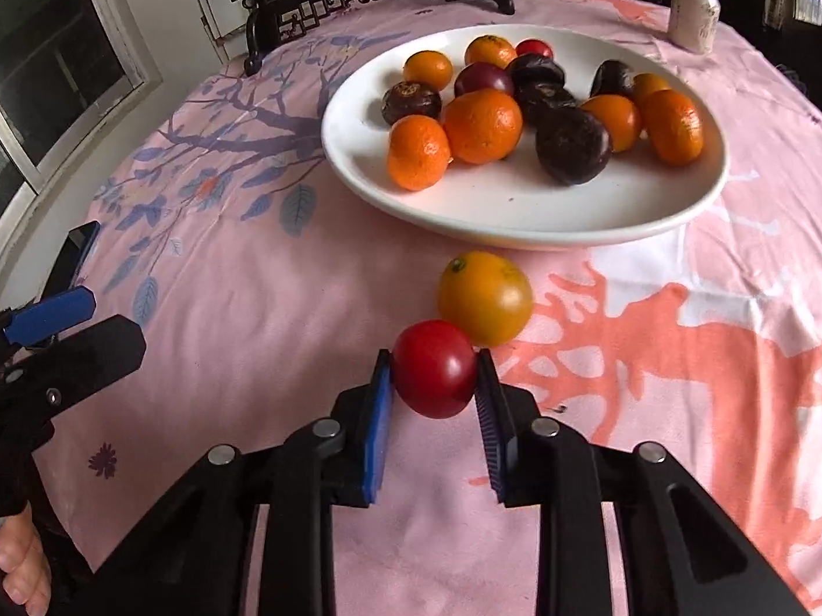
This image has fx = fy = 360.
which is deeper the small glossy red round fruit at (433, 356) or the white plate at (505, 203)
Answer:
white plate
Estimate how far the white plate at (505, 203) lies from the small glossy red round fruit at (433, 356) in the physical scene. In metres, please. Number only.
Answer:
0.098
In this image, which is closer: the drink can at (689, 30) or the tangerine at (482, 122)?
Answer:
tangerine
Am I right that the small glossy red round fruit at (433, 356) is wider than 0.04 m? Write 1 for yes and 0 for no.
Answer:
0
